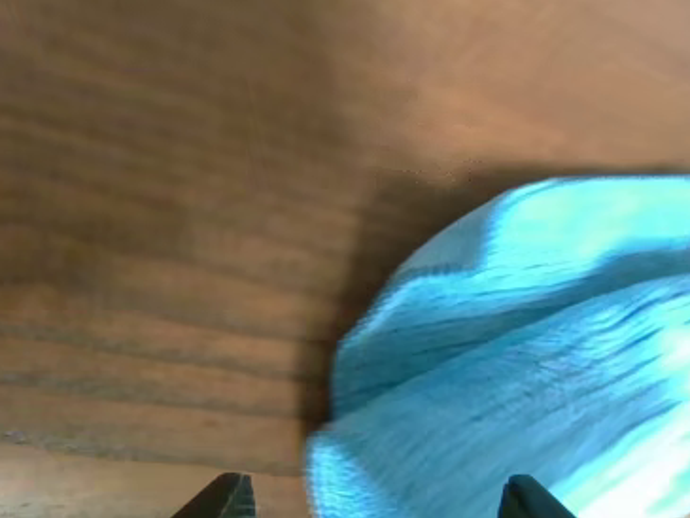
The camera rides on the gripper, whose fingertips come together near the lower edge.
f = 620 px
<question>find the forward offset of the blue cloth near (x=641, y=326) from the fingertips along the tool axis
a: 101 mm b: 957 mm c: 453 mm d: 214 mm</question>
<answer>a</answer>
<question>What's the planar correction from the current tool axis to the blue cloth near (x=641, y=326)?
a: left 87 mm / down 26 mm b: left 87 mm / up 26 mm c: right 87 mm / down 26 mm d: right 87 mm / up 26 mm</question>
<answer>c</answer>
